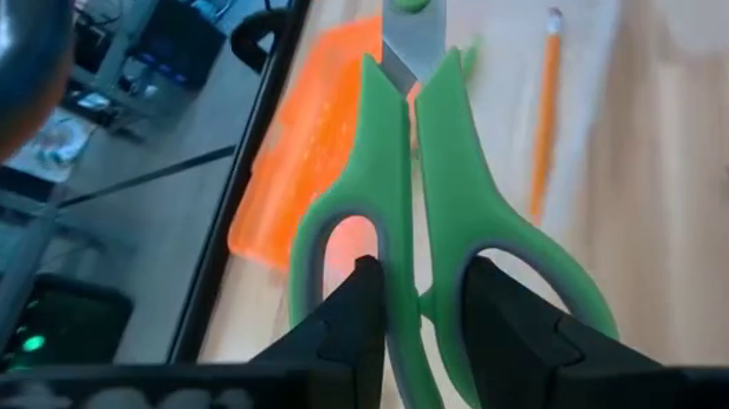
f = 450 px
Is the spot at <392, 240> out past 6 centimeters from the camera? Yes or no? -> yes
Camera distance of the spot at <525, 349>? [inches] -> about 2.6 inches
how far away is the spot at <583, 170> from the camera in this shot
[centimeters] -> about 22.7 centimeters
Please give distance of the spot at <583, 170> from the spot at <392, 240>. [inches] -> about 6.8 inches
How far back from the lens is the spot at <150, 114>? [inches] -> about 127.5 inches
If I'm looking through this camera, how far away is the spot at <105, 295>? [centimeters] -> about 244.7 centimeters
